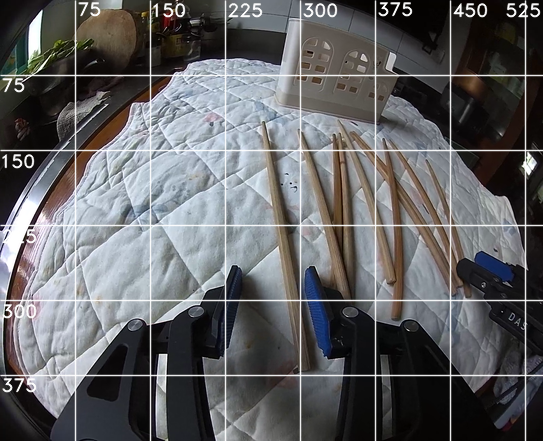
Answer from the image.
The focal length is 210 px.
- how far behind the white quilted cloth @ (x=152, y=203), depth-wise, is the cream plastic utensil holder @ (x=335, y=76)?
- 0.094 m
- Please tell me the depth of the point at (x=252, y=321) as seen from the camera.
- 0.109 m
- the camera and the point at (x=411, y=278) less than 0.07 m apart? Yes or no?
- no
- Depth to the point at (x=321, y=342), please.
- 0.071 m
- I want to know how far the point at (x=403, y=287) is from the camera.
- 0.134 m
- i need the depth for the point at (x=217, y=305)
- 0.080 m
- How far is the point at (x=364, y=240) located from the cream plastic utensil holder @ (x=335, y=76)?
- 0.240 m
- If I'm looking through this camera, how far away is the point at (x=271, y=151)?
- 0.206 m
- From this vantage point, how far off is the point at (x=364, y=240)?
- 0.156 m
